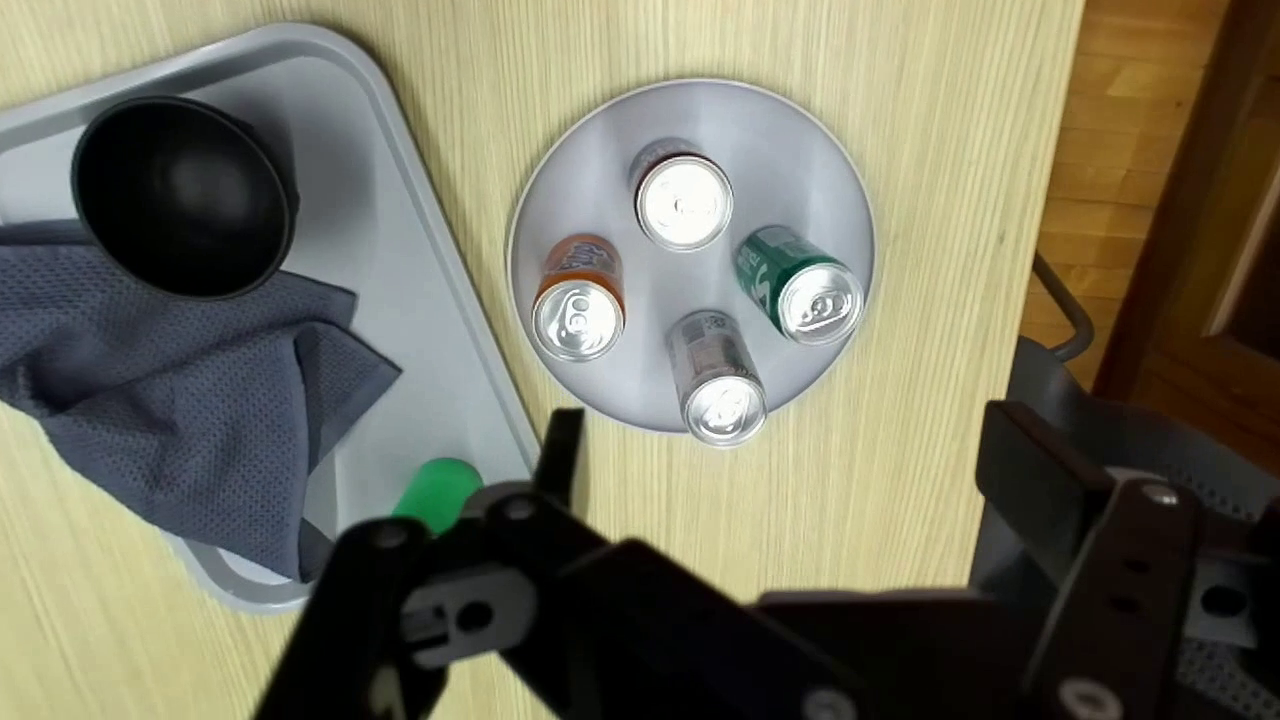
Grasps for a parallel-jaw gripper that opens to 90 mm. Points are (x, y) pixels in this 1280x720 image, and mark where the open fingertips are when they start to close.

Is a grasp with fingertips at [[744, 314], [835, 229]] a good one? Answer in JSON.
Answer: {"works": true}

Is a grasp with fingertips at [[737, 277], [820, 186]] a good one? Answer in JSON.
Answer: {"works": false, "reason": "slips"}

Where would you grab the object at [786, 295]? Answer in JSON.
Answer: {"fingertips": [[758, 328], [853, 250]]}

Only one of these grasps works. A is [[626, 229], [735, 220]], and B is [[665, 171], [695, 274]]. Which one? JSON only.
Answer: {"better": "A", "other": "finger_hits_object"}

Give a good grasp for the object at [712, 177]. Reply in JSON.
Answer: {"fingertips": [[624, 226], [734, 160]]}

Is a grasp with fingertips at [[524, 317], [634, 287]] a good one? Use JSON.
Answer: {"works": true}

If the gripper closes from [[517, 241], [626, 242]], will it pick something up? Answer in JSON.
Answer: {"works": false, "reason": "slips"}

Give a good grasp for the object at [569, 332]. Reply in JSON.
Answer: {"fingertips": [[518, 300], [637, 305]]}

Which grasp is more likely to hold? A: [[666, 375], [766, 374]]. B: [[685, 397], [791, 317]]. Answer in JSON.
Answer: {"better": "A", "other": "finger_hits_object"}

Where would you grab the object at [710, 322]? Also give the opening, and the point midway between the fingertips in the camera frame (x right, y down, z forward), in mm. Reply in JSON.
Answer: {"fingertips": [[665, 406], [770, 368]], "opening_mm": 76, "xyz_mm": [48, 24, 492]}

